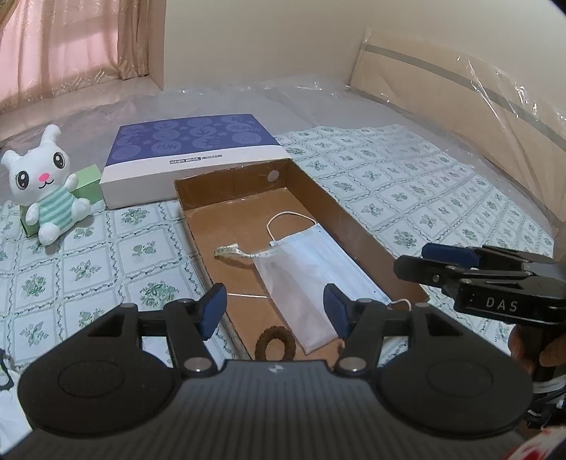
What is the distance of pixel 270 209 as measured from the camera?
17.94 inches

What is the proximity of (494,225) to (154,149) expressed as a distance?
2.795ft

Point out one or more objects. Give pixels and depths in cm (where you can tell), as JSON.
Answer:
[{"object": "blue face mask", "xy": [333, 258], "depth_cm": 38.0}, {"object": "white plush rabbit", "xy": [44, 188]}, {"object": "green block", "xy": [88, 182], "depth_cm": 39.4}, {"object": "brown scrunchie", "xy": [275, 342], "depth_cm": 27.7}, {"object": "white mesh pouch", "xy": [294, 297]}, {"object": "open brown cardboard box", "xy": [357, 226], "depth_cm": 35.9}]

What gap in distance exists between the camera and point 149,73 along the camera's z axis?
1.378m

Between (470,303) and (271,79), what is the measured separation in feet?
4.813

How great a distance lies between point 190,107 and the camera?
0.832m

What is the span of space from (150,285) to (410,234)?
44.3cm

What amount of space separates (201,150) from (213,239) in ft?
0.618

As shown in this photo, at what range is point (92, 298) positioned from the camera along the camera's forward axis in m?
0.278

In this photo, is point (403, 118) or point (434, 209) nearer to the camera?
point (434, 209)

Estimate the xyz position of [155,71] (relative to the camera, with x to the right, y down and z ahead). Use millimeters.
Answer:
(-679, -856, 1184)

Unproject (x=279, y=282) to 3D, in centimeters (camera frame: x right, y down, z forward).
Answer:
(0.3, 7.4, 33.2)

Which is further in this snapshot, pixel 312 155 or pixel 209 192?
pixel 312 155

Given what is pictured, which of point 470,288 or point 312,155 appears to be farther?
point 312,155

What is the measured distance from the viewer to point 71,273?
0.971ft

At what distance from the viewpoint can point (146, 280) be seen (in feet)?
1.040

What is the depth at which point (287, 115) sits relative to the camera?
0.860m

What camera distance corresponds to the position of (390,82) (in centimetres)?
134.7
